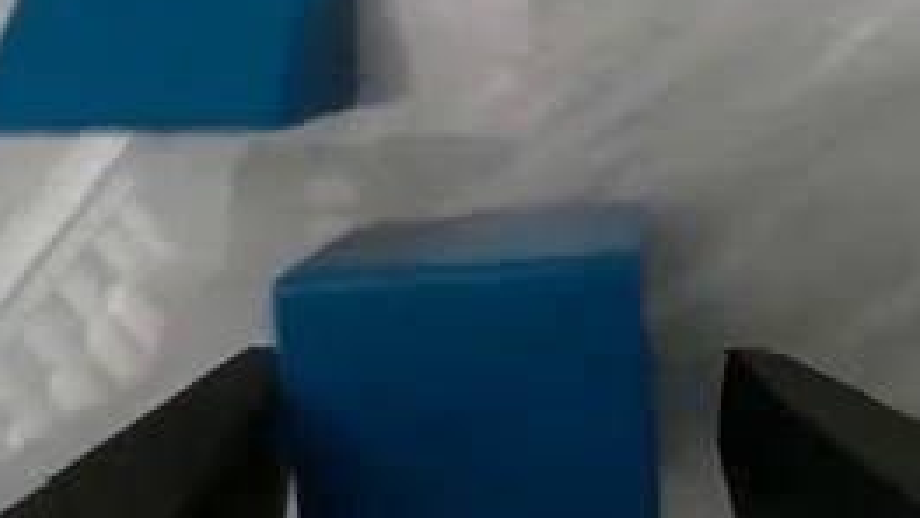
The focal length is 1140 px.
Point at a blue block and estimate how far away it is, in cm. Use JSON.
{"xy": [456, 323], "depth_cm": 8.7}
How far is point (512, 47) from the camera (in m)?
0.115
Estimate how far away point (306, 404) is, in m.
0.090
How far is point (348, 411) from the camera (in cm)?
8.9
